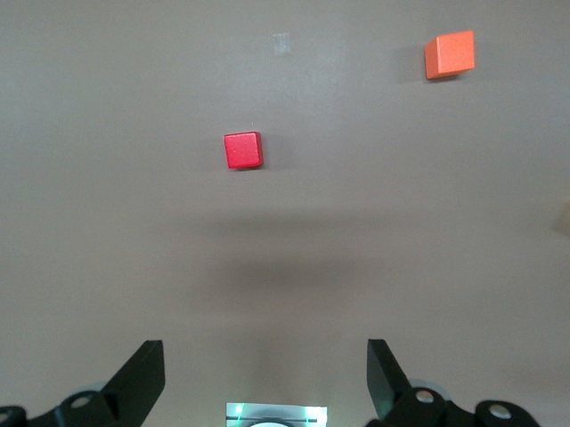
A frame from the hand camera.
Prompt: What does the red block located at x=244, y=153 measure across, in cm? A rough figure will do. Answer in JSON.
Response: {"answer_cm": 5}

